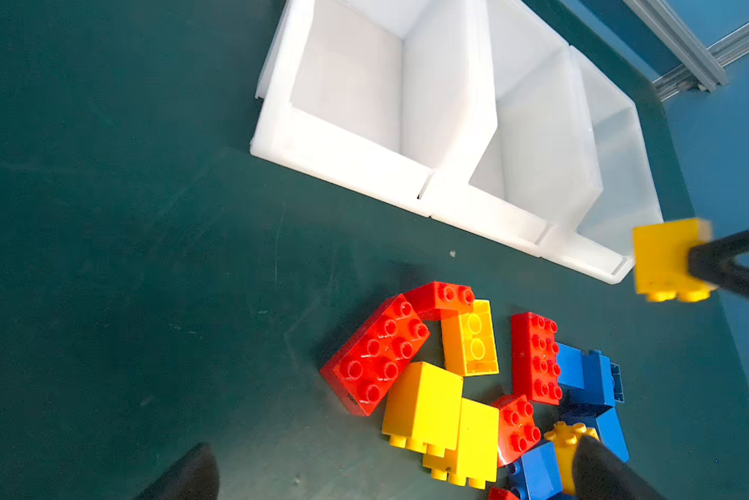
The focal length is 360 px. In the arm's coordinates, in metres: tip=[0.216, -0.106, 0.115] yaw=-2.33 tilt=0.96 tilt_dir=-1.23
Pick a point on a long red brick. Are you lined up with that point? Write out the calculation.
Long red brick: at (375, 357)
Spot straight below the gripper: (273, 414)
Error right in the image ≈ 0.047 m
Error up in the image ≈ 0.026 m
Image right, in the arm's axes = (cos(yaw), sin(yaw)) = (cos(-2.33), sin(-2.33)) = (-0.688, -0.725)
Image up, in the arm's axes = (-sin(yaw), cos(yaw)) = (0.725, -0.688)
Move = error right · image right + error up · image up = 0.047 · (-0.688, -0.725) + 0.026 · (0.725, -0.688) = (-0.013, -0.052) m
New position = tip + move = (0.216, -0.106) + (-0.013, -0.052) = (0.203, -0.158) m
Distance to move = √((-0.013)² + (-0.052)²) = 0.054 m
Lined up (within 0.02 m)? 0.054 ≥ 0.02, so no
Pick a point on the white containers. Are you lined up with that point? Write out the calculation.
White containers: at (346, 158)
Spot straight below the gripper: (273, 414)
Error right in the image ≈ 0.017 m
Error up in the image ≈ 0.124 m
Image right, in the arm's axes = (cos(yaw), sin(yaw)) = (cos(-2.33), sin(-2.33)) = (-0.688, -0.725)
Image up, in the arm's axes = (-sin(yaw), cos(yaw)) = (0.725, -0.688)
Move = error right · image right + error up · image up = 0.017 · (-0.688, -0.725) + 0.124 · (0.725, -0.688) = (0.078, -0.098) m
New position = tip + move = (0.216, -0.106) + (0.078, -0.098) = (0.294, -0.204) m
Distance to move = √(0.078² + (-0.098)²) = 0.125 m
Lined up (within 0.02 m)? 0.125 ≥ 0.02, so no
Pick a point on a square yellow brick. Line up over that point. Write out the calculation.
Square yellow brick: at (666, 257)
Spot straight below the gripper: (273, 414)
Error right in the image ≈ 0.177 m
Error up in the image ≈ 0.072 m
Image right, in the arm's axes = (cos(yaw), sin(yaw)) = (cos(-2.33), sin(-2.33)) = (-0.688, -0.725)
Image up, in the arm's axes = (-sin(yaw), cos(yaw)) = (0.725, -0.688)
Move = error right · image right + error up · image up = 0.177 · (-0.688, -0.725) + 0.072 · (0.725, -0.688) = (-0.070, -0.178) m
New position = tip + move = (0.216, -0.106) + (-0.070, -0.178) = (0.146, -0.284) m
Distance to move = √((-0.070)² + (-0.178)²) = 0.191 m
Lined up already (within 0.02 m)? 0.191 ≥ 0.02, so no
